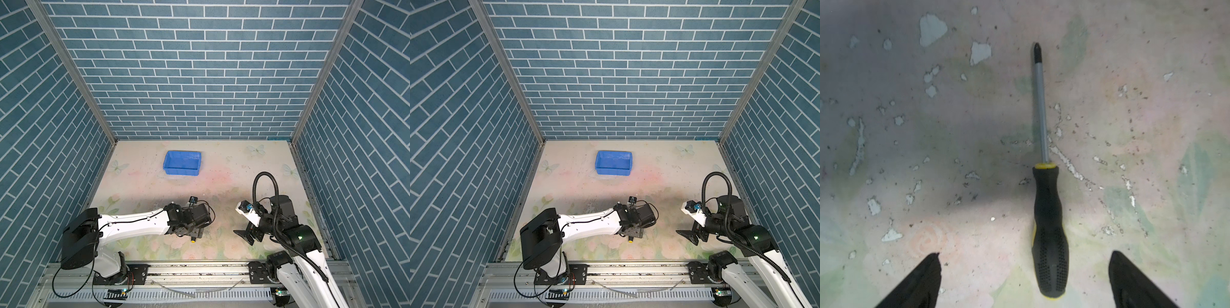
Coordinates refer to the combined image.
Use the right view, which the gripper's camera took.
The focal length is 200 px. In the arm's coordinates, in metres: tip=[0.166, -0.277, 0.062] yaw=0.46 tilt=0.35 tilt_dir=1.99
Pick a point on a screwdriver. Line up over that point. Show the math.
Screwdriver: at (1049, 228)
Spot straight below the gripper: (1022, 203)
Error right in the image: about 0.017 m
Error up in the image: about -0.007 m
Image right, in the arm's axes = (cos(yaw), sin(yaw)) = (cos(0.46), sin(0.46)) = (0.896, 0.444)
Image up, in the arm's axes = (-sin(yaw), cos(yaw)) = (-0.444, 0.896)
Move = error right * image right + error up * image up = 0.017 * (0.896, 0.444) + (-0.007) * (-0.444, 0.896) = (0.018, 0.001) m
New position = tip + move = (0.166, -0.277) + (0.018, 0.001) = (0.184, -0.276) m
Length of the move = sqrt(0.018^2 + 0.001^2) = 0.018 m
Lined up to begin with (within 0.02 m)? 0.018 < 0.02, so yes
